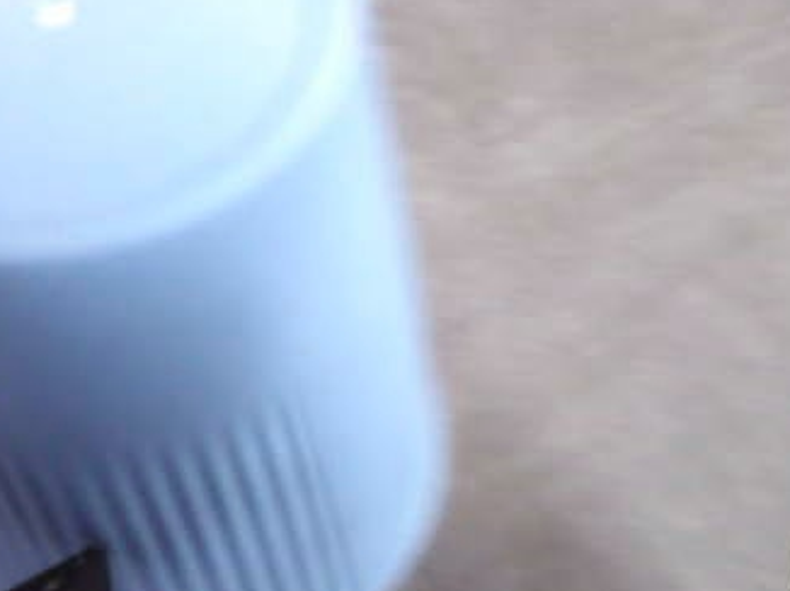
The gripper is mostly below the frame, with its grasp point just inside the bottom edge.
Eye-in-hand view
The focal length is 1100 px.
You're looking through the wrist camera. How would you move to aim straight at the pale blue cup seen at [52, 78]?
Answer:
3.6 cm left, 6.1 cm up
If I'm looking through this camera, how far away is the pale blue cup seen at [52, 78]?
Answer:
9.8 cm
